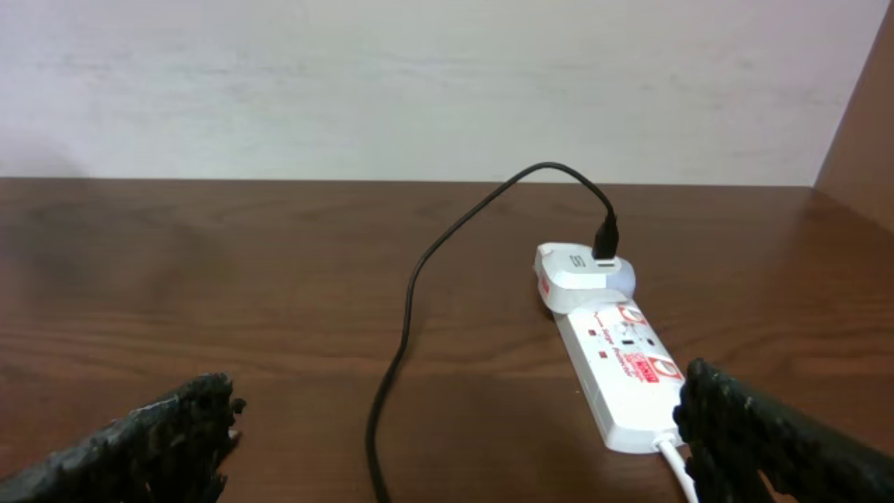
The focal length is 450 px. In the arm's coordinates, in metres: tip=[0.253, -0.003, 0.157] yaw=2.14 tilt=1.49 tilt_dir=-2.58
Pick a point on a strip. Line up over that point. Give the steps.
Strip: at (616, 355)
Where the gripper would land: below the picture
Offset right in the picture ≈ 0.118 m
Offset up in the picture ≈ 0.164 m
Picture right, in the arm's axes = (cos(yaw), sin(yaw)) = (cos(2.14), sin(2.14)) = (-0.539, 0.842)
Picture up, in the arm's axes = (-sin(yaw), cos(yaw)) = (-0.842, -0.539)
Move = offset right · picture right + offset up · picture up = 0.118 · (-0.539, 0.842) + 0.164 · (-0.842, -0.539) = (-0.202, 0.011) m
New position = tip + move = (0.253, -0.003) + (-0.202, 0.011) = (0.051, 0.008) m
Distance to move = √((-0.202)² + 0.011²) = 0.202 m
Lined up already (within 0.02 m)? 0.202 ≥ 0.02, so no
